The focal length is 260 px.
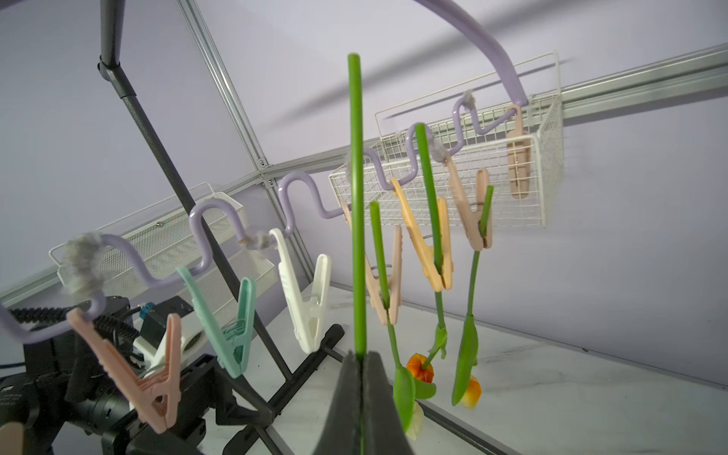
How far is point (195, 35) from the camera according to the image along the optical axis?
0.672 metres

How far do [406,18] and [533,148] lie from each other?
11.51 inches

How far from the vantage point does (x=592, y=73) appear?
0.949ft

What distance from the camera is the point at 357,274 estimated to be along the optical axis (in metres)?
0.090

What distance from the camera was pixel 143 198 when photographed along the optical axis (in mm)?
607

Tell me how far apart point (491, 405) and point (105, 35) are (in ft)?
2.224

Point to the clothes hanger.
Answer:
(300, 176)

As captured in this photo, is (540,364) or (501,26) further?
(540,364)

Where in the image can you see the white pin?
[308,325]

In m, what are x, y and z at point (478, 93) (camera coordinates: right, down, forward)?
(0.170, -0.173, 0.366)

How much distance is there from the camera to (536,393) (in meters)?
0.401

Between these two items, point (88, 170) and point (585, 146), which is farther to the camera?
point (88, 170)

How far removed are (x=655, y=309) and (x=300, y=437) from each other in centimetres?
59.6

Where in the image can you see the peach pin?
(418, 239)

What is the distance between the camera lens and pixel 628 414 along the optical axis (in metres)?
0.346

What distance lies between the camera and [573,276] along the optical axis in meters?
0.406

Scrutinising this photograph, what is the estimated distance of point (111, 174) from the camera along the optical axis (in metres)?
0.567

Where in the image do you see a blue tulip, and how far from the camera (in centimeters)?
[356, 196], 8.8 centimeters

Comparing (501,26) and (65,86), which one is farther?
(65,86)

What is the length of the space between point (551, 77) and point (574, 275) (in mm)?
281

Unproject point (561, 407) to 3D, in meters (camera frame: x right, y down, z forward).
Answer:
(0.298, 0.255, 0.376)
